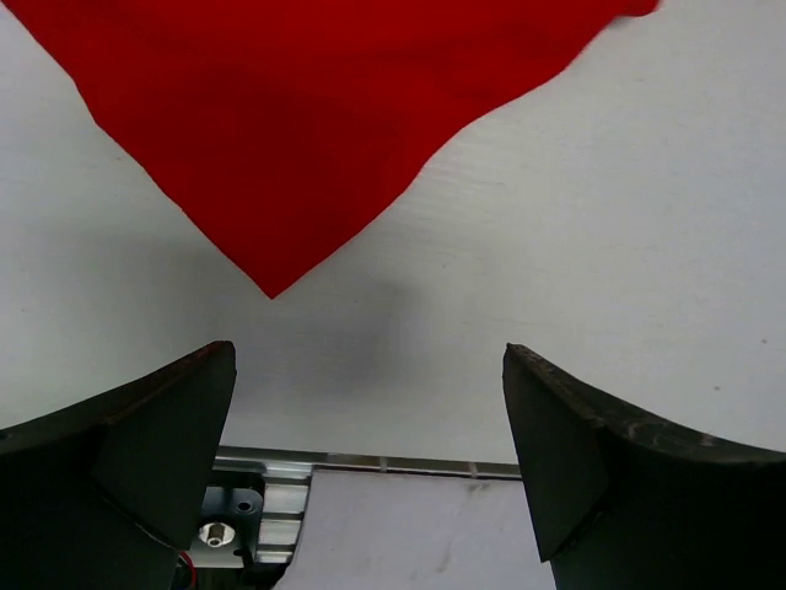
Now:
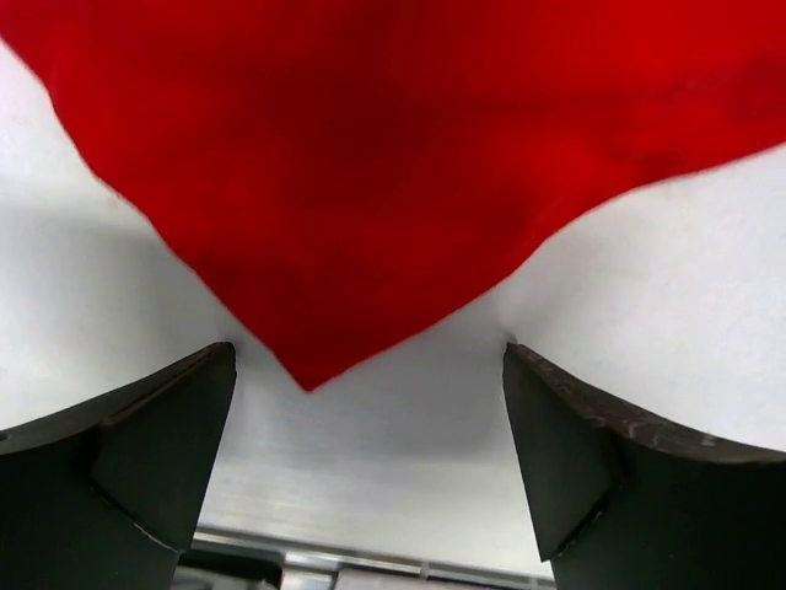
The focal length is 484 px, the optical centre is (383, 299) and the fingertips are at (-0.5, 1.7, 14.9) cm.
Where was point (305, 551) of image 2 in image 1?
[280, 459]
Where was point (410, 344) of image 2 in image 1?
[343, 253]
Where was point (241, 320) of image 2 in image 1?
[221, 250]
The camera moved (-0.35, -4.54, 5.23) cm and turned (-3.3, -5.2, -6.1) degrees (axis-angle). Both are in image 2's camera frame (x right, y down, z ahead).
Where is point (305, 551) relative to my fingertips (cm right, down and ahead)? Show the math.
Match in image 1: (280, 459)
Lens distortion: small
With the camera's turn undone = (280, 459) rotated by (3.3, 5.2, 6.1) degrees = (312, 417)
Shift in y = 417 − 551 = -134 px
Pixels from centre = 417 − 299 = 118 px
Depth = (focal length × move down − pixels from centre × move ahead) / shift = (484 × (-4.54) − 118 × 5.23) / (-134) = (-2197.36 − 617.14) / (-134) = -2814.5 / (-134) = 21.0 cm
Right of the camera = (x − centre x) × depth / focal length = (305 − 383) × 21.0 / 484 = -3.4 cm
Down from the camera = (y − centre y) × depth / focal length = (551 − 299) × 21.0 / 484 = 10.9 cm
From the fingertips = (right, down, depth) − fingertips = (-3.4, 10.9, 21.0) − (-0.5, 1.7, 14.9) = (-2.9, 9.2, 6.1) cm
Would the fingertips close on that exact spot? no
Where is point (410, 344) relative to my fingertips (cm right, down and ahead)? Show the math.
Match in image 1: (343, 253)
Lens distortion: small
With the camera's turn undone = (343, 253) rotated by (3.3, 5.2, 6.1) degrees = (393, 223)
Shift in y = 223 − 344 = -121 px
Pixels from centre = 223 − 299 = -76 px
Depth = (focal length × move down − pixels from centre × move ahead) / shift = (484 × (-4.54) − (-76) × 5.23) / (-121) = (-2197.36 − (-397.48)) / (-121) = -1799.88 / (-121) = 14.9 cm
Right of the camera = (x − centre x) × depth / focal length = (410 − 383) × 14.9 / 484 = 0.8 cm
Down from the camera = (y − centre y) × depth / focal length = (344 − 299) × 14.9 / 484 = 1.4 cm
From the fingertips = (right, down, depth) − fingertips = (0.8, 1.4, 14.9) − (-0.5, 1.7, 14.9) = (1.3, -0.3, 0.0) cm
Would the fingertips close on that exact spot? yes
